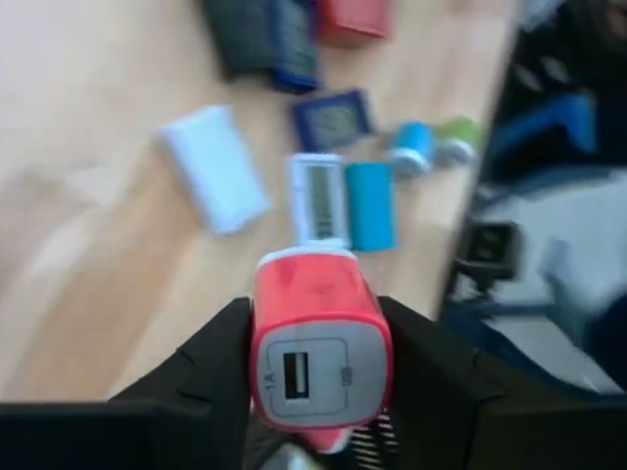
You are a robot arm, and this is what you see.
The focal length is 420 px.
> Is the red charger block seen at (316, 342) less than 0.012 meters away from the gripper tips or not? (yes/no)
no
